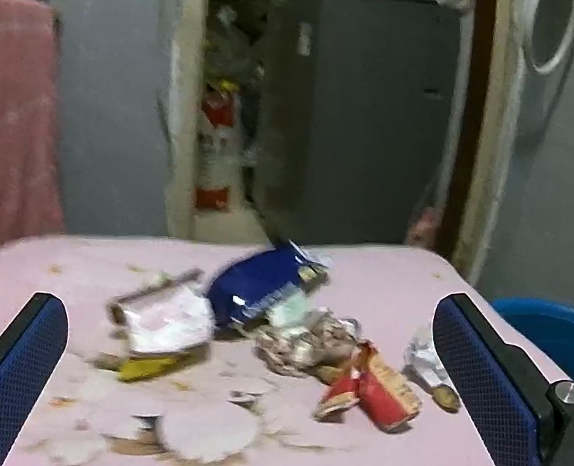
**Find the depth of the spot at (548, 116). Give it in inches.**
It's 35.5 in away.

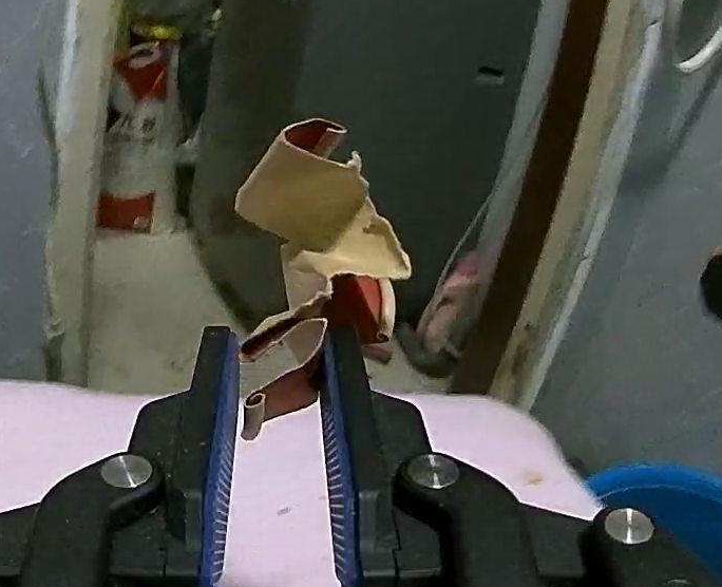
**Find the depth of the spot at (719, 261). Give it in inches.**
It's 5.9 in away.

